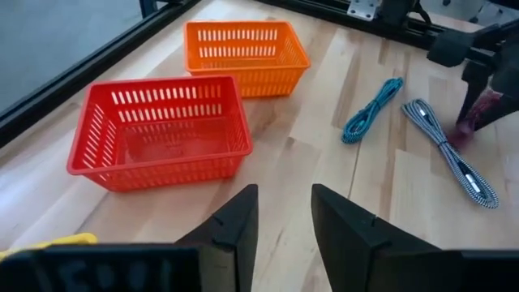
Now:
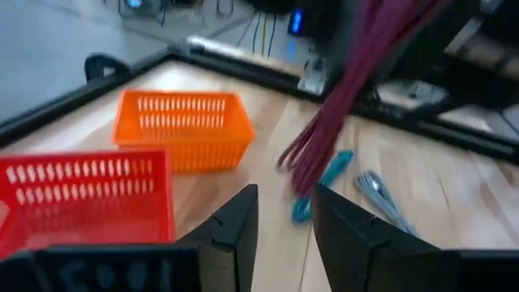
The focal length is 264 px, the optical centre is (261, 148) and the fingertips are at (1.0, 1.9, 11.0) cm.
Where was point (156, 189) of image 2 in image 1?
[224, 112]
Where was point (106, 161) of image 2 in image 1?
[184, 86]
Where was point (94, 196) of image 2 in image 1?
[175, 117]
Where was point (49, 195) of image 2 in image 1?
[142, 115]
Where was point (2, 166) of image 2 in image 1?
[108, 90]
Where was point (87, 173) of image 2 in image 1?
[169, 97]
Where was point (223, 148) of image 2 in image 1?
[279, 77]
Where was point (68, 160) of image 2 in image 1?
[154, 85]
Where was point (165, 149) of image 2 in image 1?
[231, 76]
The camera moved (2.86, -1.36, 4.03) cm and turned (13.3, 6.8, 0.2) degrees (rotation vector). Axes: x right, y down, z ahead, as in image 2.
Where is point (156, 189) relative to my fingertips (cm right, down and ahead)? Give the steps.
Match in image 1: (224, 112)
Lens distortion: small
Without the rotation = (224, 112) rotated by (-13.3, -6.8, -0.2) degrees = (191, 174)
Parallax in x = 191 - 156 = 35 px
Pixels from centre = 191 - 261 = -70 px
Depth = (focal length × move right - pixels from centre × move ahead) / parallax = (264 × 2.86 - (-70) × 4.03) / 35 = (755.04 - (-282.1)) / 35 = 1037.14 / 35 = 29.6 cm
Right of the camera = (x - centre x) × depth / focal length = (156 - 261) × 29.6 / 264 = -11.8 cm
Down from the camera = (y - centre y) × depth / focal length = (189 - 148) × 29.6 / 264 = 4.6 cm
Offset = (right, down, depth) - fingertips = (-11.8, 4.6, 29.6) - (1.0, 1.9, 11.0) = (-12.8, 2.7, 18.6) cm
Between the fingers? no
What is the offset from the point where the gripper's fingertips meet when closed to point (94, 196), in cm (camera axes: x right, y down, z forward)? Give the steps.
Match in image 1: (175, 117)
Lens distortion: small
Without the rotation = (175, 117) rotated by (-13.3, -6.8, -0.2) degrees = (139, 179)
Parallax in x = 139 - 94 = 45 px
Pixels from centre = 139 - 261 = -122 px
Depth = (focal length × move right - pixels from centre × move ahead) / parallax = (264 × 2.86 - (-122) × 4.03) / 45 = (755.04 - (-491.66)) / 45 = 1246.7 / 45 = 27.7 cm
Right of the camera ≈ -17.8 cm
Down from the camera ≈ 5.2 cm
Offset = (right, down, depth) - fingertips = (-17.8, 5.2, 27.7) - (1.0, 1.9, 11.0) = (-18.8, 3.3, 16.7) cm
Between the fingers? no
